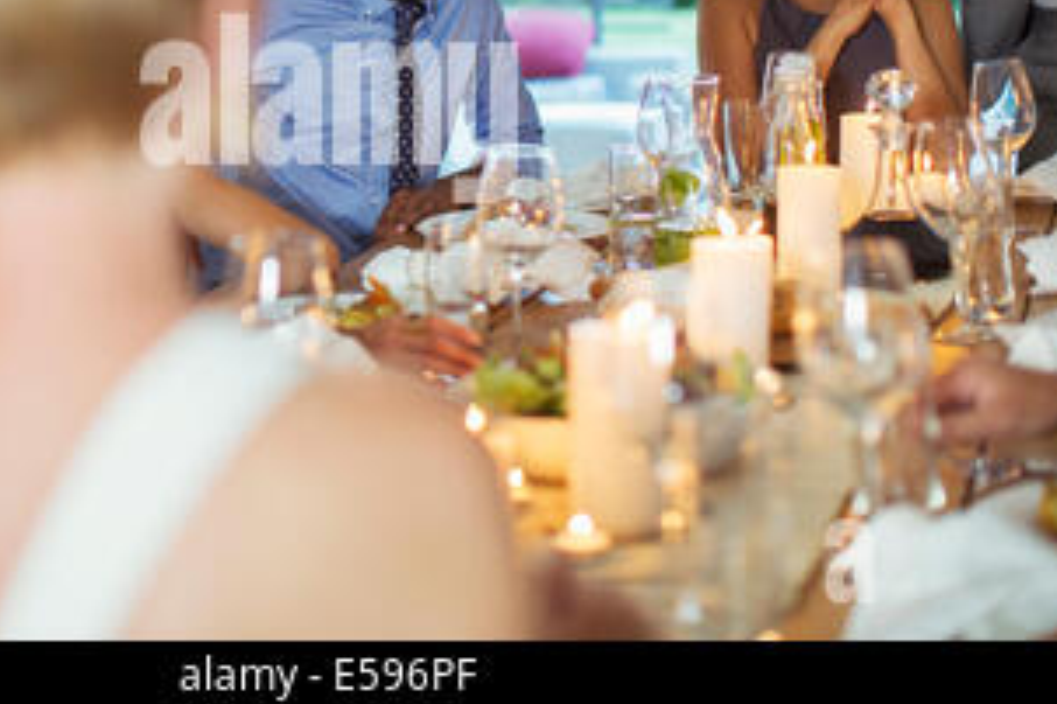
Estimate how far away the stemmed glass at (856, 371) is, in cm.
107.5
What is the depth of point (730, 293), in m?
1.43
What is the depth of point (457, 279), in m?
1.44
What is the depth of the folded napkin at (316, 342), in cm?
137.3
